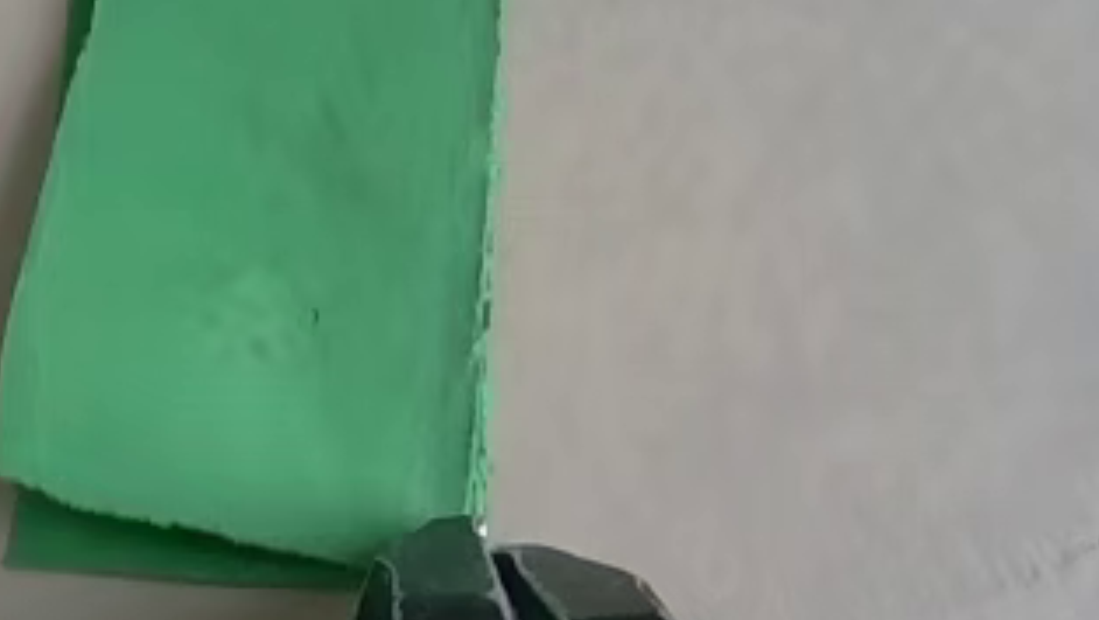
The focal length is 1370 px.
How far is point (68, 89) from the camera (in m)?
0.119
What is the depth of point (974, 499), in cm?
11.7
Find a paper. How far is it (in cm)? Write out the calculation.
Position in the image: (243, 383)
Edges: (76, 65), (495, 87)
Apparent size = sqrt((495 - 76)**2 + (87 - 65)**2) = 420 px
Real size ~ 3.7 cm
Distance from the camera = focal length * real size / apparent size = 1370 * 3.7 / 420 = 12.1 cm
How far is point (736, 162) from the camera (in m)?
0.126
